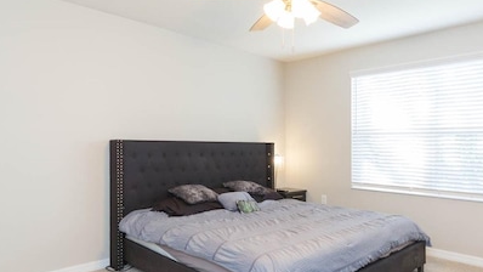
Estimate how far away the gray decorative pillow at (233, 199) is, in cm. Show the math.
Edges: (217, 200), (253, 199)
Actual size ≈ 36.8 cm
Apparent size = sqrt((253 - 217)^2 + (200 - 199)^2) = 36 px
Focal length ≈ 350 px
Depth = focal length * actual size / apparent size = 350 * 36.8 / 36 = 357.8 cm
